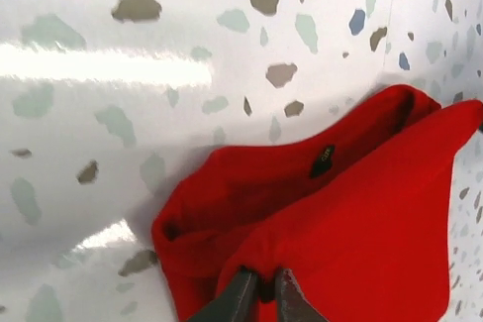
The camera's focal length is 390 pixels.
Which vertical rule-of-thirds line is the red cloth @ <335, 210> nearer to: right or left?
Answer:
Right.
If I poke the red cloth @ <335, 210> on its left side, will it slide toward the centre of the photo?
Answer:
No.
